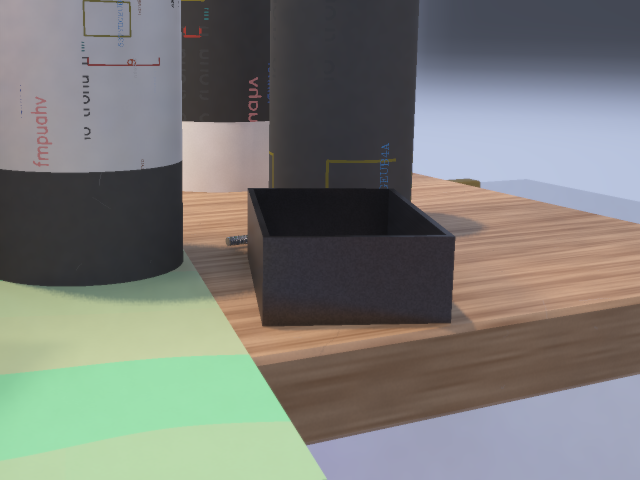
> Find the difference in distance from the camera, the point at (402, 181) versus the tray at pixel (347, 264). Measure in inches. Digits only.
5
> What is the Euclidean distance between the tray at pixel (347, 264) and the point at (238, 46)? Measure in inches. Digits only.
11
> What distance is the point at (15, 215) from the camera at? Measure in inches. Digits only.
13
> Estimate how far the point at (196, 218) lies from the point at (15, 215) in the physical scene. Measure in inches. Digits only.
6
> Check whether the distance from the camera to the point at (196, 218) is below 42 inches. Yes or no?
Yes.
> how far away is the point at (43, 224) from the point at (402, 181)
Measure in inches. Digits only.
7
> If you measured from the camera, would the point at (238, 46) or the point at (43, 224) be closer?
point at (43, 224)
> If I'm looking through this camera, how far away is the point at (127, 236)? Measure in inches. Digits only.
13
